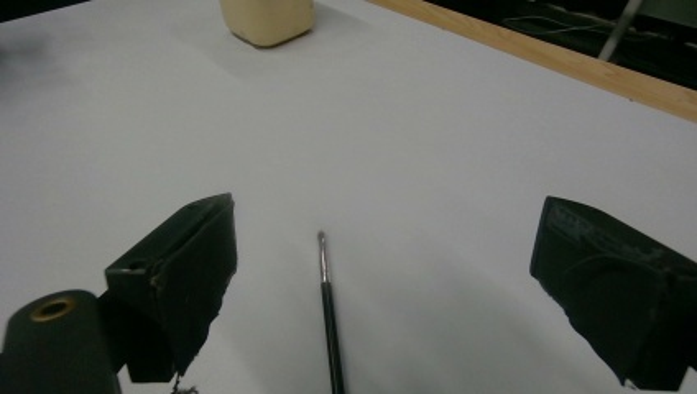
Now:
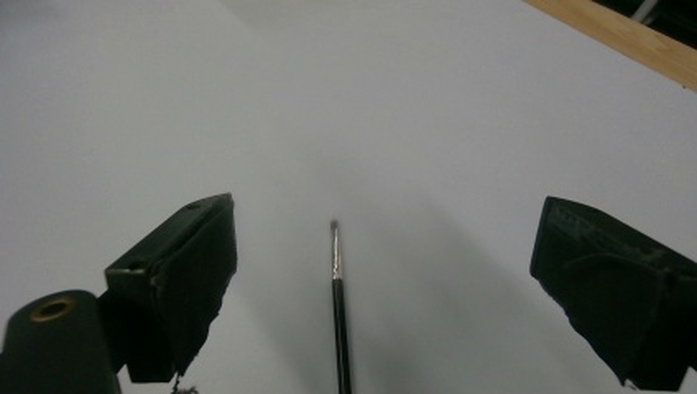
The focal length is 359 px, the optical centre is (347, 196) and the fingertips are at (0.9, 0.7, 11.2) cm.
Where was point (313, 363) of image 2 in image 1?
[305, 364]
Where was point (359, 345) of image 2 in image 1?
[350, 346]
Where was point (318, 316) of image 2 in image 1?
[308, 318]
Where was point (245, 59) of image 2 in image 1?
[236, 105]
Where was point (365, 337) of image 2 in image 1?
[356, 338]
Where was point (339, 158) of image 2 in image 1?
[324, 177]
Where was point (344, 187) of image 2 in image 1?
[329, 202]
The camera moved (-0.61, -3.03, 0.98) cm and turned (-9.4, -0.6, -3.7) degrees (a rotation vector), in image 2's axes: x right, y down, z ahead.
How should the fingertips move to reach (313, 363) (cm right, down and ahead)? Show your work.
Same point in image 1: (305, 364)
Lens distortion: small
Without the rotation = (305, 364) rotated by (9.4, 0.6, 3.7) degrees = (303, 294)
Parallax in y = 294 − 363 = -69 px
Pixels from centre = 294 − 196 = 98 px
Depth = (focal length × move down − pixels from centre × move ahead) ÷ parallax = (359 × (-3.03) − 98 × 0.98) ÷ (-69) = (-1087.77 − 96.04) ÷ (-69) = -1183.81 ÷ (-69) = 17.2 cm
Right of the camera = (x − centre x) × depth ÷ focal length = (313 − 347) × 17.2 ÷ 359 = -1.6 cm
Down from the camera = (y − centre y) × depth ÷ focal length = (363 − 196) × 17.2 ÷ 359 = 8.0 cm
From the fingertips = (right, down, depth) − fingertips = (-1.6, 8.0, 17.2) − (0.9, 0.7, 11.2) = (-2.5, 7.3, 6.0) cm
Would closing now pinch that exact spot? no
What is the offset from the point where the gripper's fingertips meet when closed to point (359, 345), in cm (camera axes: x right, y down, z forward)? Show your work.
Same point in image 1: (350, 346)
Lens distortion: small
Without the rotation = (350, 346) rotated by (9.4, 0.6, 3.7) degrees = (346, 281)
Parallax in y = 281 − 345 = -64 px
Pixels from centre = 281 − 196 = 85 px
Depth = (focal length × move down − pixels from centre × move ahead) ÷ parallax = (359 × (-3.03) − 85 × 0.98) ÷ (-64) = (-1087.77 − 83.3) ÷ (-64) = -1171.07 ÷ (-64) = 18.3 cm
Right of the camera = (x − centre x) × depth ÷ focal length = (359 − 347) × 18.3 ÷ 359 = 0.6 cm
Down from the camera = (y − centre y) × depth ÷ focal length = (345 − 196) × 18.3 ÷ 359 = 7.6 cm
From the fingertips = (right, down, depth) − fingertips = (0.6, 7.6, 18.3) − (0.9, 0.7, 11.2) = (-0.3, 6.9, 7.1) cm
Would closing now pinch that exact spot? no
